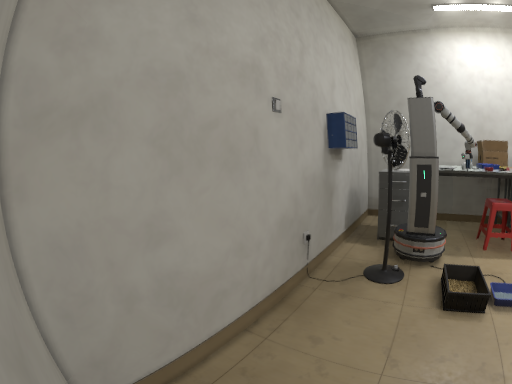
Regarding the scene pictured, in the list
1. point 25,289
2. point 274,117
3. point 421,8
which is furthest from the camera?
point 421,8

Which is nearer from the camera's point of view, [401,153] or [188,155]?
[188,155]

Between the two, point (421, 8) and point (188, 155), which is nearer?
point (188, 155)

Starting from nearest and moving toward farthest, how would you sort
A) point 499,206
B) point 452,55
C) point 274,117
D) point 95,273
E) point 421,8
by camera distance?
point 95,273 < point 274,117 < point 499,206 < point 421,8 < point 452,55

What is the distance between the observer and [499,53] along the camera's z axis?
181.6 cm

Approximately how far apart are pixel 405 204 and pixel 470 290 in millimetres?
1150

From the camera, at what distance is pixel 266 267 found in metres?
1.36

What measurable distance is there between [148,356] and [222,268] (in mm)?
508

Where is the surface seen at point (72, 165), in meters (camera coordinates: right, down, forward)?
(-0.517, -0.075, 0.572)

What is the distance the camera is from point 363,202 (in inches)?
125.20

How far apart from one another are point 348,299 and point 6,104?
72.32 inches

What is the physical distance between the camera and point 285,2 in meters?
1.45

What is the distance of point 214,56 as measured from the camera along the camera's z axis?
0.98 meters

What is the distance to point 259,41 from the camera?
1228 millimetres

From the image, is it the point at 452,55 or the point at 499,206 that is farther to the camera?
the point at 452,55

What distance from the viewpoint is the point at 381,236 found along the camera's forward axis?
7.710 ft

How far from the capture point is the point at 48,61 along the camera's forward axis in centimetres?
46.4

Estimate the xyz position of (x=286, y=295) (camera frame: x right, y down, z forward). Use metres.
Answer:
(0.201, 0.681, 1.544)

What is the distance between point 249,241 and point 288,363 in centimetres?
62.5

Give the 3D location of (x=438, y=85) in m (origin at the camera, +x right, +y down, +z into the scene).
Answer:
(2.441, -1.425, 2.514)

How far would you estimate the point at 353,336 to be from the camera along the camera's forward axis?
105.5cm

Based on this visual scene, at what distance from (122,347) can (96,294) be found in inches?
9.23

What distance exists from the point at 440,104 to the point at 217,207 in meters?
1.96
